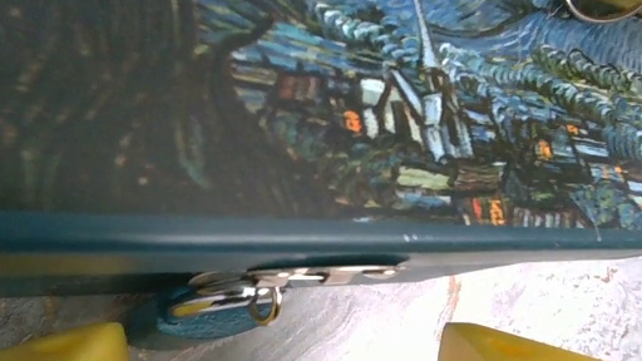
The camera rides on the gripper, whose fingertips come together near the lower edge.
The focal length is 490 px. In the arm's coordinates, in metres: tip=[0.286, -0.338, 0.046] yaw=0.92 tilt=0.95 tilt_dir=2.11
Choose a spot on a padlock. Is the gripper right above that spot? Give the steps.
Padlock: at (222, 298)
Spot straight below the gripper: (226, 356)
Error right in the picture ≈ -0.017 m
Error up in the picture ≈ 0.007 m
Picture right, in the arm's axes = (cos(yaw), sin(yaw)) = (cos(0.92), sin(0.92)) = (0.606, 0.796)
Picture up, in the arm's axes = (-sin(yaw), cos(yaw)) = (-0.796, 0.606)
Move = error right * picture right + error up * picture up = -0.017 * (0.606, 0.796) + 0.007 * (-0.796, 0.606) = (-0.016, -0.009) m
New position = tip + move = (0.286, -0.338) + (-0.016, -0.009) = (0.270, -0.347) m
Distance to move = sqrt((-0.016)^2 + (-0.009)^2) = 0.018 m
Lined up (within 0.02 m)? 0.018 < 0.02, so yes
